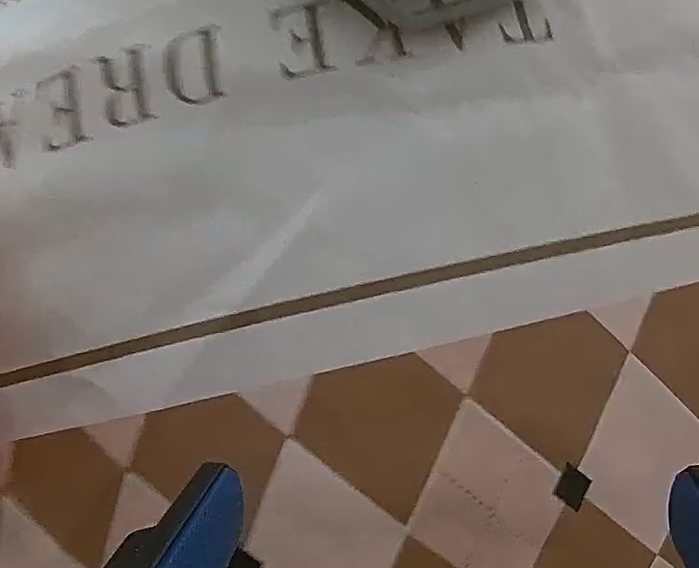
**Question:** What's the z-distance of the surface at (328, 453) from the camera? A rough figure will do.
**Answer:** 19cm

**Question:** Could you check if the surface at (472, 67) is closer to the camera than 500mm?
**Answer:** Yes

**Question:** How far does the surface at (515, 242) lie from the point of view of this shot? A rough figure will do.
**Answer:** 19cm

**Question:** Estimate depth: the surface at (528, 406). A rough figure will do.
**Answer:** 19cm

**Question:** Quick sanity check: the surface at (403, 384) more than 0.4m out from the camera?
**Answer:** No

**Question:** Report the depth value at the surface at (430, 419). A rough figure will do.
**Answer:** 19cm

